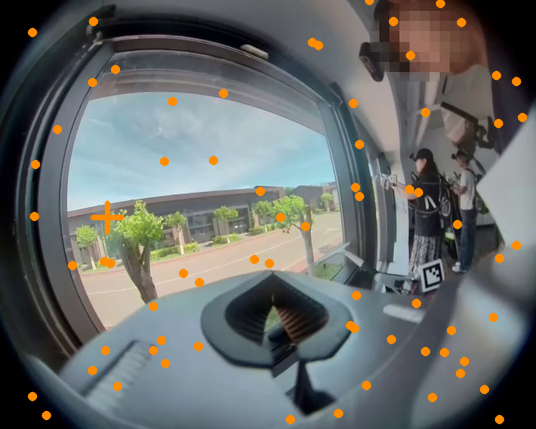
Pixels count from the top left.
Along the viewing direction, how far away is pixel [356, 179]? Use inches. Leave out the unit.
17.3

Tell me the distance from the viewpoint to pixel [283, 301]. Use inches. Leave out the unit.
3.5

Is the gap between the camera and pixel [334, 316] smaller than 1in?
No.

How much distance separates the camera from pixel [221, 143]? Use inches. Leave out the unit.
13.5

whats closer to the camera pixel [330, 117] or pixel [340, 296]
pixel [340, 296]

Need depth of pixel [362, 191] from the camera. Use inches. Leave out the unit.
17.2

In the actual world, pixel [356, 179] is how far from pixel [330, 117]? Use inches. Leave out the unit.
11.4

